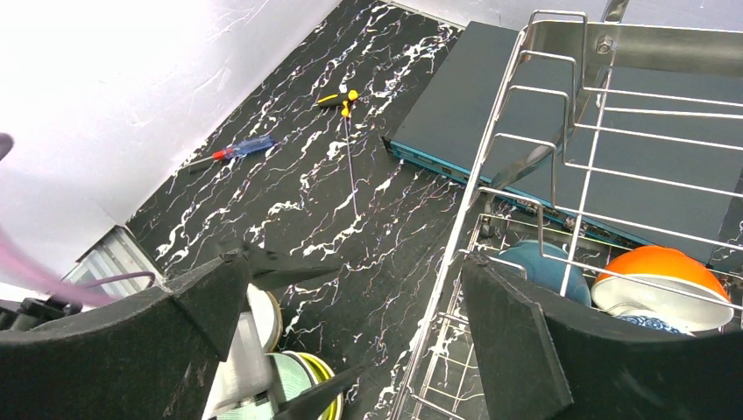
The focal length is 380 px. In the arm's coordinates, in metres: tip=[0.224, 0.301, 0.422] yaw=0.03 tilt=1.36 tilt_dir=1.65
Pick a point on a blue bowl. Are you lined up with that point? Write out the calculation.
Blue bowl: at (545, 270)
Going straight down, the gripper lands at: (443, 365)
Error right in the image ≈ 0.120 m
Error up in the image ≈ 0.068 m
Image right, in the arm's axes = (cos(yaw), sin(yaw)) = (cos(0.03), sin(0.03)) = (1.000, 0.030)
Image up, in the arm's axes = (-sin(yaw), cos(yaw)) = (-0.030, 1.000)
Move = error right × image right + error up × image up = 0.120 × (1.000, 0.030) + 0.068 × (-0.030, 1.000) = (0.118, 0.072) m
Goal = tip + move = (0.224, 0.301) + (0.118, 0.072) = (0.342, 0.373) m
Length of the move = √(0.118² + 0.072²) = 0.138 m
Lined up (within 0.02 m)? 0.138 ≥ 0.02, so no
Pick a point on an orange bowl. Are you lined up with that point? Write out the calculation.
Orange bowl: at (656, 264)
Going straight down, the gripper lands at: (443, 365)
Error right in the image ≈ 0.227 m
Error up in the image ≈ 0.070 m
Image right, in the arm's axes = (cos(yaw), sin(yaw)) = (cos(0.03), sin(0.03)) = (1.000, 0.030)
Image up, in the arm's axes = (-sin(yaw), cos(yaw)) = (-0.030, 1.000)
Move = error right × image right + error up × image up = 0.227 × (1.000, 0.030) + 0.070 × (-0.030, 1.000) = (0.225, 0.077) m
Goal = tip + move = (0.224, 0.301) + (0.225, 0.077) = (0.449, 0.378) m
Length of the move = √(0.225² + 0.077²) = 0.238 m
Lined up (within 0.02 m)? 0.238 ≥ 0.02, so no
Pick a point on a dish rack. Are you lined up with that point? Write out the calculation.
Dish rack: at (594, 45)
Going straight down, the gripper lands at: (443, 365)
Error right in the image ≈ 0.135 m
Error up in the image ≈ 0.138 m
Image right, in the arm's axes = (cos(yaw), sin(yaw)) = (cos(0.03), sin(0.03)) = (1.000, 0.030)
Image up, in the arm's axes = (-sin(yaw), cos(yaw)) = (-0.030, 1.000)
Move = error right × image right + error up × image up = 0.135 × (1.000, 0.030) + 0.138 × (-0.030, 1.000) = (0.131, 0.142) m
Goal = tip + move = (0.224, 0.301) + (0.131, 0.142) = (0.355, 0.443) m
Length of the move = √(0.131² + 0.142²) = 0.193 m
Lined up (within 0.02 m)? 0.193 ≥ 0.02, so no
